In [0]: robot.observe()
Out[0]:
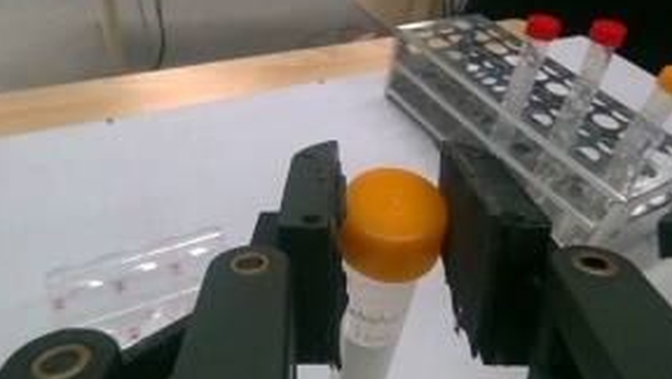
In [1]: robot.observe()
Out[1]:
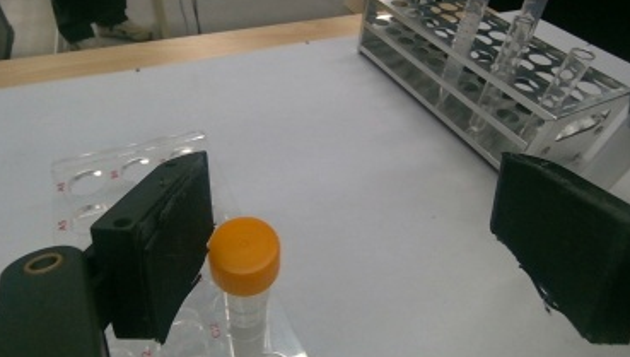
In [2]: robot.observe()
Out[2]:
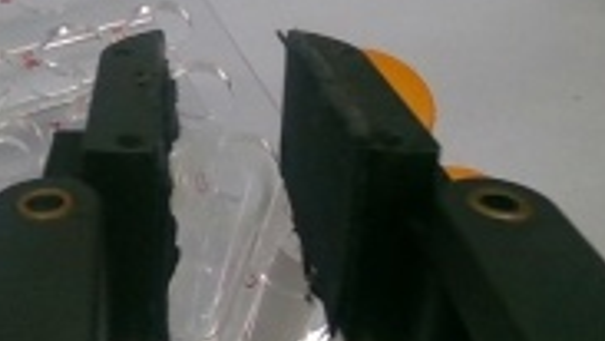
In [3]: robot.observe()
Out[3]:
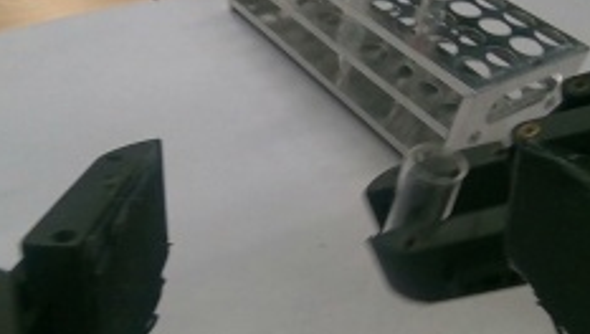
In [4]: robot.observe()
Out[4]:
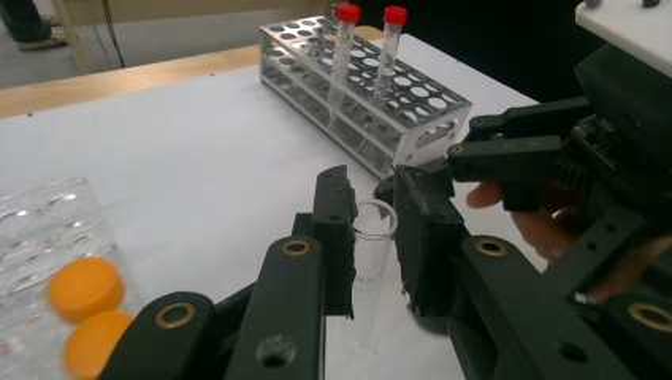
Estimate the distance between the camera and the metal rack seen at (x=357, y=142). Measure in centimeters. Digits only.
35.9
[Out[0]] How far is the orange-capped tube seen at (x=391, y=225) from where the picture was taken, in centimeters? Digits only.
9.4
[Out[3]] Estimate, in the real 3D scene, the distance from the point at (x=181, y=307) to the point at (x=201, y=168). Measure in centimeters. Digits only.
9.3
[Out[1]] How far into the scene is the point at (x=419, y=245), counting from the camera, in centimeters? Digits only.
26.1
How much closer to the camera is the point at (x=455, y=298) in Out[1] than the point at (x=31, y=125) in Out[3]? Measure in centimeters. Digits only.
9.8
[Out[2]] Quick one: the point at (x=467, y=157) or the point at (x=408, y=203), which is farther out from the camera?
point at (x=467, y=157)
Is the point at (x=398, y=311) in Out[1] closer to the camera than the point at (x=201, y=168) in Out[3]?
Yes.
